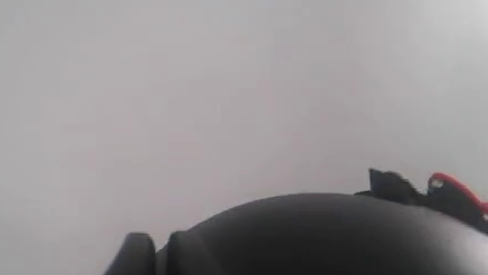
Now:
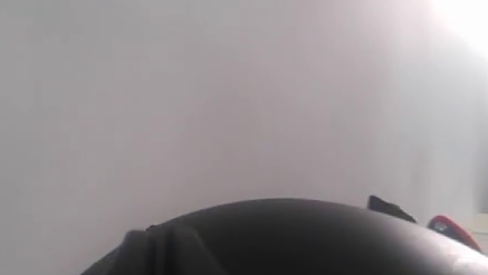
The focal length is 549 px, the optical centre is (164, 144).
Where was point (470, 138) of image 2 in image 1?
out of view
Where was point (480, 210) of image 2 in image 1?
out of view
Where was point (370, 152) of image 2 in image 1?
out of view
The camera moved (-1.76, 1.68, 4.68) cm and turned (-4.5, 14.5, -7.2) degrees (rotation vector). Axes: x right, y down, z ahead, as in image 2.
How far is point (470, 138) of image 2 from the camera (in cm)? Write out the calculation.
In image 1: out of view, so can't triangulate
Estimated depth ≈ 172.1 cm
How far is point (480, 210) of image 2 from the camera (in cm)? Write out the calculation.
In image 1: out of view, so can't triangulate
Estimated depth ≈ 187.0 cm
